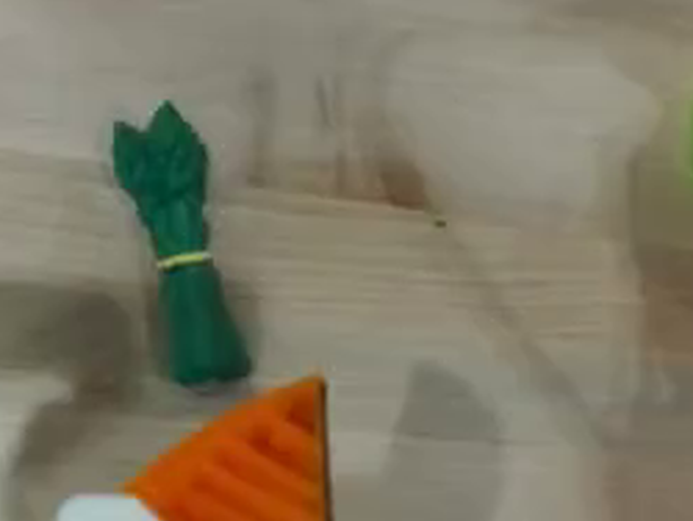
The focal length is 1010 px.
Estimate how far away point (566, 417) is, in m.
0.428
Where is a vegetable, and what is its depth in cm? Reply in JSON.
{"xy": [176, 281], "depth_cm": 36.2}
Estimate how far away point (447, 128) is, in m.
0.413
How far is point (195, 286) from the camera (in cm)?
36.1
